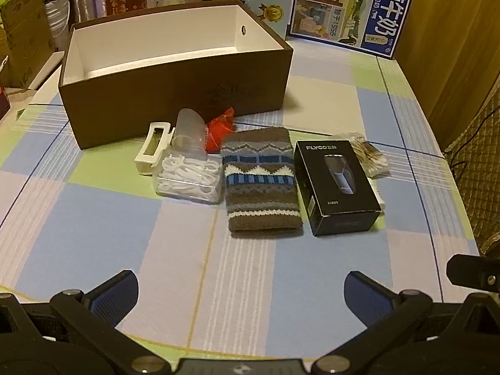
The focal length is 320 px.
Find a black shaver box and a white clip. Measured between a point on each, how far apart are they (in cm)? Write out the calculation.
Black shaver box: at (339, 200), depth ≈ 35.4 cm
White clip: at (146, 161), depth ≈ 39.5 cm
Difference across the image ≈ 24.1 cm
Depth difference = 39.5 − 35.4 = 4.1 cm
Straight-line distance = √(difference across the image² + depth difference²) = √(24.1² + 4.1²) = 24.4 cm
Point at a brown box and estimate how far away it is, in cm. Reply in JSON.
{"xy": [151, 79], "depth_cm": 39.1}
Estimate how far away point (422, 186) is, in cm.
44.3
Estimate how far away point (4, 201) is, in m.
0.363
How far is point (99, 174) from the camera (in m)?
0.408
